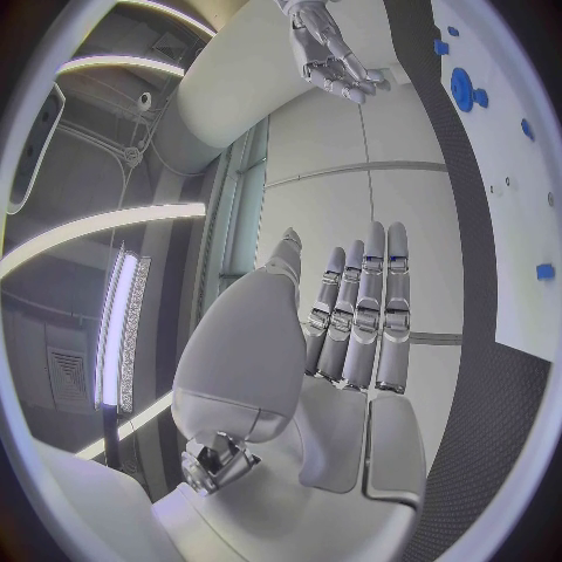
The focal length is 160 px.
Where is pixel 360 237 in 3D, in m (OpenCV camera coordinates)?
(0.440, -0.212, 0.846)

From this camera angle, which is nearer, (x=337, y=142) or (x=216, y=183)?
(x=337, y=142)

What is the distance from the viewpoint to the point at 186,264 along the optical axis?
1535 millimetres

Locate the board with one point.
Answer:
[514, 175]

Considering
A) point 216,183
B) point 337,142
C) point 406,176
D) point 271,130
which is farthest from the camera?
point 216,183

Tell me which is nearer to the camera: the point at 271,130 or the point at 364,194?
the point at 364,194

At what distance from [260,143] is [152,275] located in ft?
5.878

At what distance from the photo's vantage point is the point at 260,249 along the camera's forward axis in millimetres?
1171

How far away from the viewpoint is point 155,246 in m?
1.322

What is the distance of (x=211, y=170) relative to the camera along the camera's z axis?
1556mm

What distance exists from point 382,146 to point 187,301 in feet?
6.493

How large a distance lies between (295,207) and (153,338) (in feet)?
5.896

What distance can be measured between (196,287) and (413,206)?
187.0cm

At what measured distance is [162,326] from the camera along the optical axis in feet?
4.616

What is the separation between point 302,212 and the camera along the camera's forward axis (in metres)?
1.027

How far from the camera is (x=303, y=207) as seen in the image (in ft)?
3.360

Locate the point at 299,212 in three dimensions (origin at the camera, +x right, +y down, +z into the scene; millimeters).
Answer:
(102, -383, 1039)

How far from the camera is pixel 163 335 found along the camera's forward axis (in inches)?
55.86
